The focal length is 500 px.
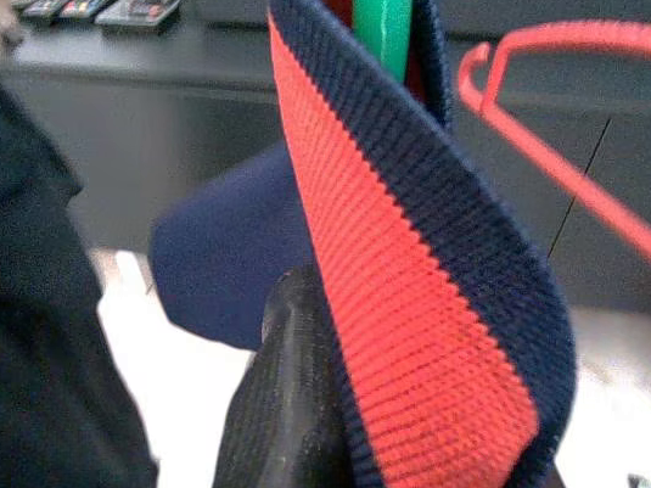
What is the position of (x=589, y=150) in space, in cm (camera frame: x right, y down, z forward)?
(28.8, -10.2, 53.3)

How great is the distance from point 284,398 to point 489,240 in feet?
0.10

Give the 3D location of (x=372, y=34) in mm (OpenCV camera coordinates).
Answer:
(6, -27, 63)

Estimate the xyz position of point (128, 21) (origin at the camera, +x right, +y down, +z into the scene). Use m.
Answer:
(-0.270, -0.305, 0.675)

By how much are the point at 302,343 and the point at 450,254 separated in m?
0.02

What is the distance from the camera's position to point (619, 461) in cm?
77.9

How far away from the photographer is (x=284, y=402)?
5.8 cm

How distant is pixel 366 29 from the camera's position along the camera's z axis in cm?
6.3

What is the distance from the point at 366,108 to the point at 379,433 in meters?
0.04

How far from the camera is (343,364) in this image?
0.06 meters

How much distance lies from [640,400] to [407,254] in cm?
99.9

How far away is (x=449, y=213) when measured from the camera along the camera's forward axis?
2.09 inches

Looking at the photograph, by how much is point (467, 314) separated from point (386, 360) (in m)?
0.01

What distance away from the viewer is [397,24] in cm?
6.2

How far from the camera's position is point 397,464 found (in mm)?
54

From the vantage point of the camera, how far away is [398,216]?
0.181 ft

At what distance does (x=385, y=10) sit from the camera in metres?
0.06

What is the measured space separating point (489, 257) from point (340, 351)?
21mm
